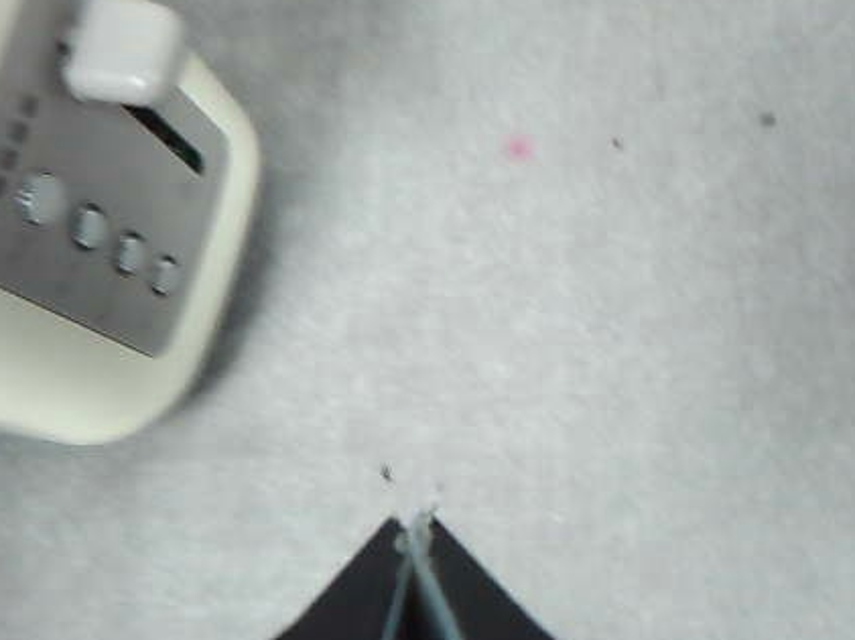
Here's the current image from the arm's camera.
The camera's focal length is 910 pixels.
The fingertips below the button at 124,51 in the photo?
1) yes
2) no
1
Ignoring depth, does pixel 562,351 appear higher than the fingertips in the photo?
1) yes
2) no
1
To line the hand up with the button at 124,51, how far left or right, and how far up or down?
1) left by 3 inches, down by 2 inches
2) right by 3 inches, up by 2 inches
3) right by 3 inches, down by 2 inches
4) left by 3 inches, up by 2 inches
4
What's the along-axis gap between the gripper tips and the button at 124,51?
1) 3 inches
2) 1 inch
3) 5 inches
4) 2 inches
3
